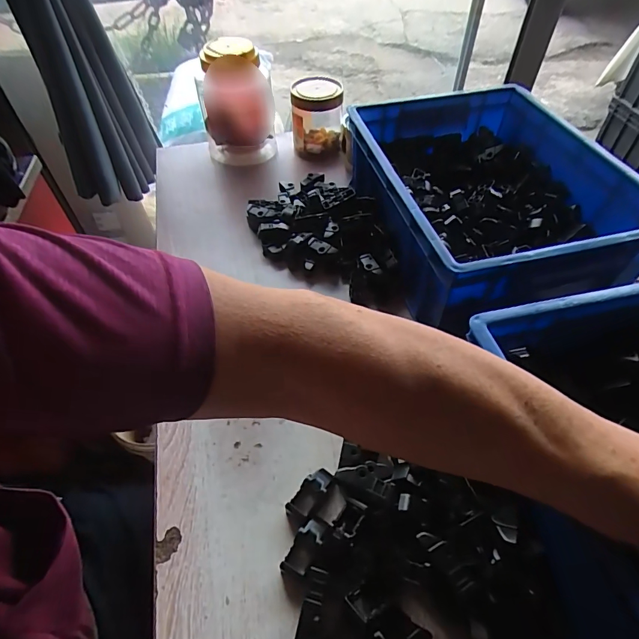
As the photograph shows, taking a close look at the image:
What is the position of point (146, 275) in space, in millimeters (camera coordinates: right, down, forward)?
(-84, -21, 197)

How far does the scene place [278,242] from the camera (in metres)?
0.547

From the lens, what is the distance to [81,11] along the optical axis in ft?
1.902

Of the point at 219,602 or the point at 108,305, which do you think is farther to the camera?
the point at 219,602

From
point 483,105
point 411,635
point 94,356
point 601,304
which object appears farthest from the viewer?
point 483,105

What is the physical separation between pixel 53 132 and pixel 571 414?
1.068 m

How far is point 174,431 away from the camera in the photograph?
40.2cm

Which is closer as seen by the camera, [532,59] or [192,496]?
[192,496]

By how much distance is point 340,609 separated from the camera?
0.988ft

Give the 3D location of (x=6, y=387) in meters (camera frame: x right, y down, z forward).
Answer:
(-0.131, 0.029, 0.170)

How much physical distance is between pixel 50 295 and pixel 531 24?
1.032m

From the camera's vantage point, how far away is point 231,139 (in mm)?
631

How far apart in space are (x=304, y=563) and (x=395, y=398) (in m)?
0.189

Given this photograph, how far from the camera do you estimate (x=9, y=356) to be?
16.6cm

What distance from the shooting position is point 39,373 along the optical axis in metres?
0.172

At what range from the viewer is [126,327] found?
183mm

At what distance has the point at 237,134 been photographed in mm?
615

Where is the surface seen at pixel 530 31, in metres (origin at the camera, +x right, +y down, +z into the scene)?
(0.437, -0.596, 0.842)

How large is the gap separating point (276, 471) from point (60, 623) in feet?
0.607

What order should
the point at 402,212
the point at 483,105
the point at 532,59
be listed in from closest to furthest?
the point at 402,212, the point at 483,105, the point at 532,59

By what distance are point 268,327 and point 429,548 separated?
22.9 cm

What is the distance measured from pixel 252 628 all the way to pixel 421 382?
9.51 inches

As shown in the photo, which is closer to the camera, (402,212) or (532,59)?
(402,212)
